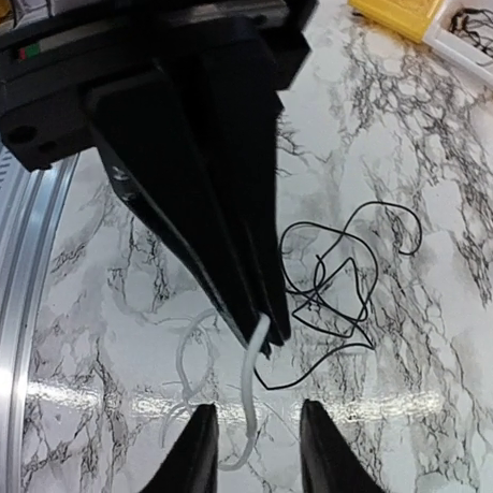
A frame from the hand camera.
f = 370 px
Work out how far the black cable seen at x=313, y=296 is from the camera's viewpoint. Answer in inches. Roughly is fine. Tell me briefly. Estimated at 11 inches.
